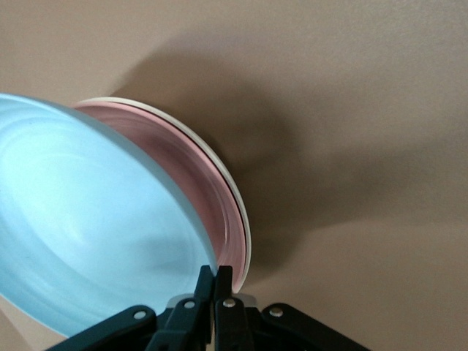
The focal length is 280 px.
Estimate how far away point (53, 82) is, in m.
0.23
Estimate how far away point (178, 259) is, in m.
0.17
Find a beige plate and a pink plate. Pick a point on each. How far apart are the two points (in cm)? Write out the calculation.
Beige plate: at (235, 198), depth ≈ 18.5 cm
Pink plate: at (219, 201), depth ≈ 19.4 cm
Difference in the image plane ≈ 1.1 cm
Depth difference = 19.4 - 18.5 = 0.9 cm
Straight-line distance = √(difference in the image plane² + depth difference²) = √(1.1² + 0.9²) = 1.4 cm
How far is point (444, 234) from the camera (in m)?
0.17
